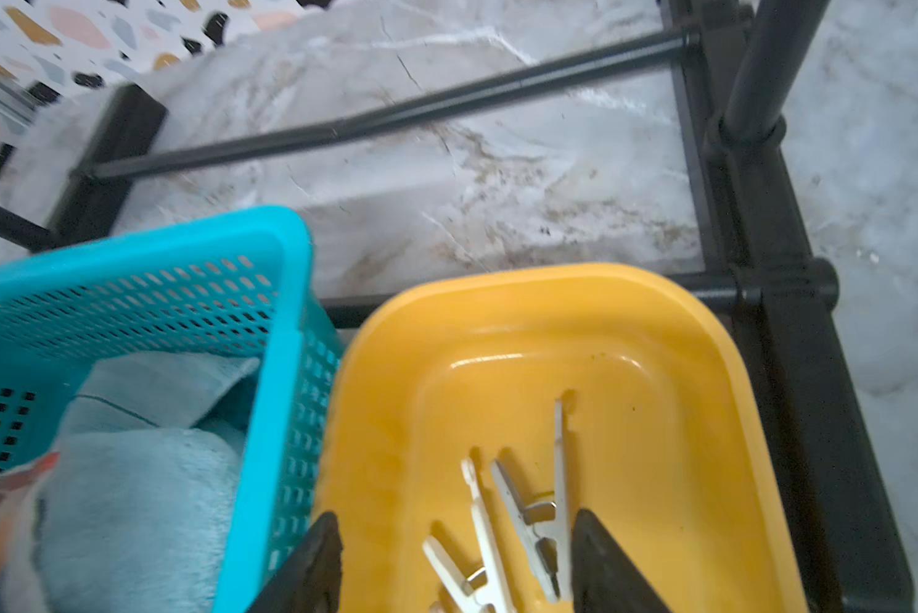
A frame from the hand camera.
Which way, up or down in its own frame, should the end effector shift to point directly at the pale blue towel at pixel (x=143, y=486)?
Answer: Down.
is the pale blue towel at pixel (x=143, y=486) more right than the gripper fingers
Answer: No.
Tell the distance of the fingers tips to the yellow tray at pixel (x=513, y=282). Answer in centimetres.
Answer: Roughly 10.7 centimetres.
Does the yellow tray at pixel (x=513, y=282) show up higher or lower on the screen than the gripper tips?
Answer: Higher.
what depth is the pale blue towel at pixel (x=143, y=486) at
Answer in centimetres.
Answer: Roughly 19.4 centimetres.
